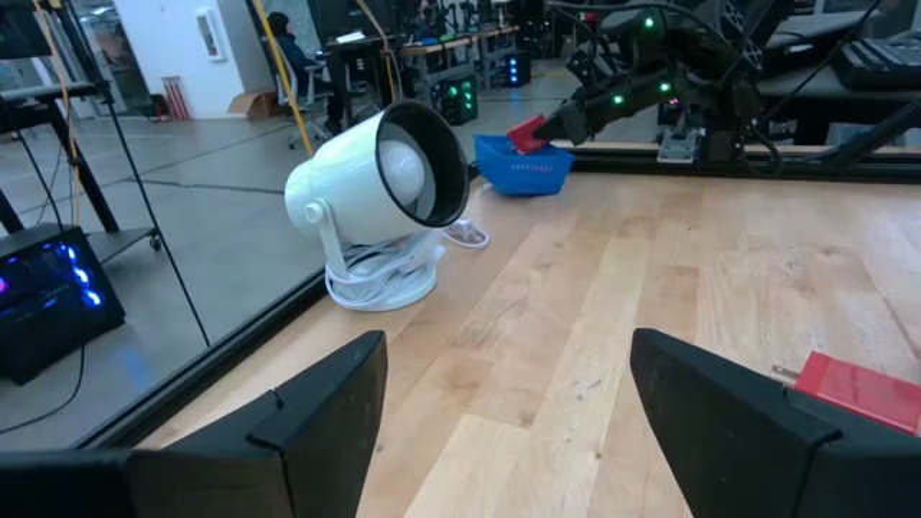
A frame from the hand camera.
Does the red block @ [849, 386] lie left or right of the jaws?
=> right
How far is the red block @ [849, 386] in front of your fingers, counting only the gripper's forward direction? Measure in cm. Roughly is fine. Digits only.
=> 14
To aim at the red block @ [849, 386], must I shift up or down in what my camera sees?
=> down
